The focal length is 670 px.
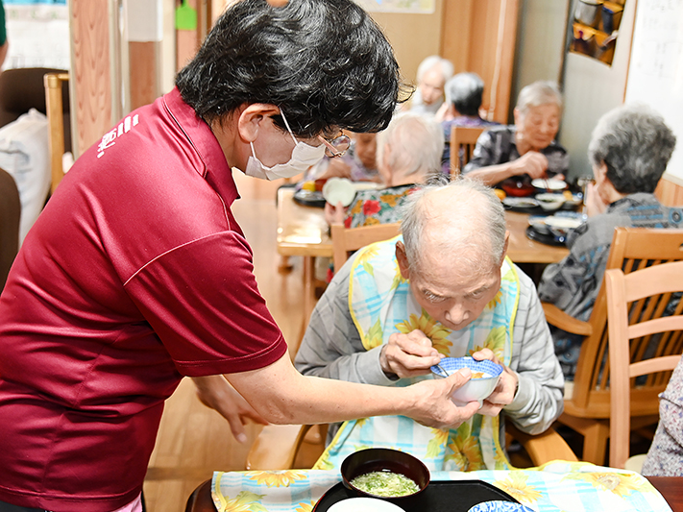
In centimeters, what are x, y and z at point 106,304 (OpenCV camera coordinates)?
(-33, 7, 95)

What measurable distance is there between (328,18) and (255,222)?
4.86 meters

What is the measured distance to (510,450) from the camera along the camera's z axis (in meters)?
2.52

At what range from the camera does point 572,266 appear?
2308 millimetres

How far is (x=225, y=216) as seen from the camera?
3.08 feet

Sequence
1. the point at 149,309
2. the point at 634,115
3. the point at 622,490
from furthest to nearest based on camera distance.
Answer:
the point at 634,115
the point at 622,490
the point at 149,309

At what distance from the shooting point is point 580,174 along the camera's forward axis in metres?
4.65

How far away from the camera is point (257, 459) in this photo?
4.73 feet

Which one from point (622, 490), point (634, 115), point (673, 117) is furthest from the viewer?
point (673, 117)

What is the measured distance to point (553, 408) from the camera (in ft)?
4.88

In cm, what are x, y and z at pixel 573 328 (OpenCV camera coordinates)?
(72, 22, 211)

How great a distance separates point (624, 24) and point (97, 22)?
2873 millimetres

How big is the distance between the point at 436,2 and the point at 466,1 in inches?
12.7

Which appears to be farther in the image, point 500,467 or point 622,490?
point 500,467

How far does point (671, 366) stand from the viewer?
1.82 meters

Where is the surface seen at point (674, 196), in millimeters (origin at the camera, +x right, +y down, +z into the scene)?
(1587, -284, 3216)

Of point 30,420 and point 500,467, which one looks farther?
point 500,467

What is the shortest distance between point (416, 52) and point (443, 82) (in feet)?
7.97

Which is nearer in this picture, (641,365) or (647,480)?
(647,480)

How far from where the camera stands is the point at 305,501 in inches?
44.3

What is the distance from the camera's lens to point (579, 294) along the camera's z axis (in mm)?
2287

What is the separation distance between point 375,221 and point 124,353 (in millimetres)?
1630

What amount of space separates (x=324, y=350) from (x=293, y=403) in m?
0.53
